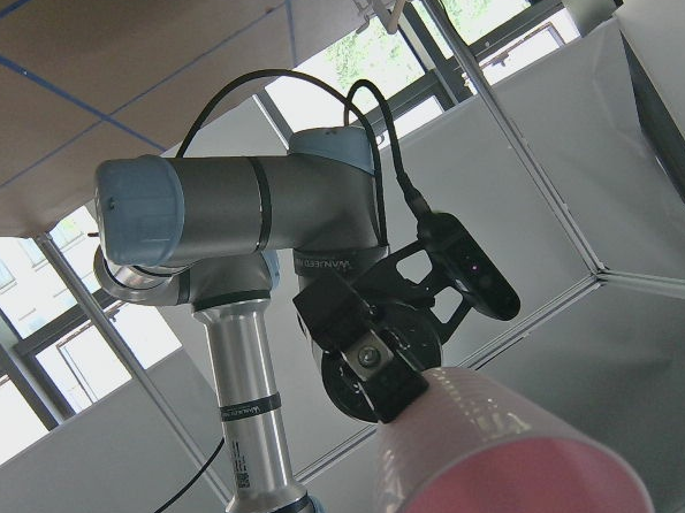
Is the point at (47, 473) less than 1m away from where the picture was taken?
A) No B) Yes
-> A) No
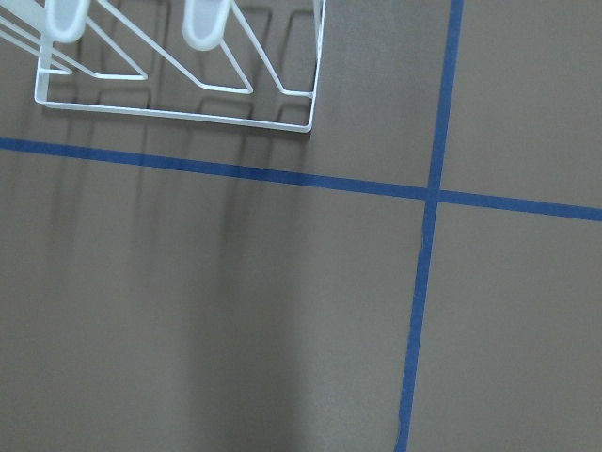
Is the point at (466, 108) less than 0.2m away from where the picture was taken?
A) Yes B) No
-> B) No
